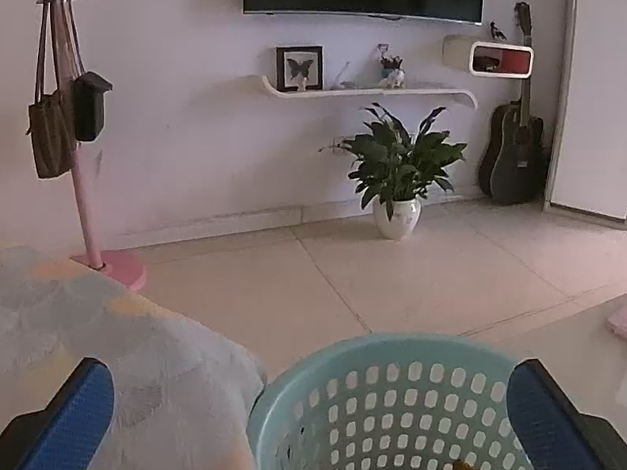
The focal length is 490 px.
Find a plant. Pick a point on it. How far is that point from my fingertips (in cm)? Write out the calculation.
Where the fingertips would meet: at (319, 368), depth ≈ 12.9 cm
Plant: at (401, 167), depth ≈ 175.5 cm
Forward = object depth − fingertip depth = 175.5 − 12.9 = 162.6 cm
Right of the fingertips ≈ 31.2 cm
Down from the fingertips ≈ -27.7 cm
Distance = √(forward² + right² + down²) = √(162.6² + 31.2² + (-27.7)²) = 167.9 cm
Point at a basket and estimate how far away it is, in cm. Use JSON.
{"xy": [405, 403], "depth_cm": 42.6}
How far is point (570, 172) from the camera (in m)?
2.148
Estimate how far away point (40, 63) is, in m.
1.244
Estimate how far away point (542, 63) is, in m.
2.149
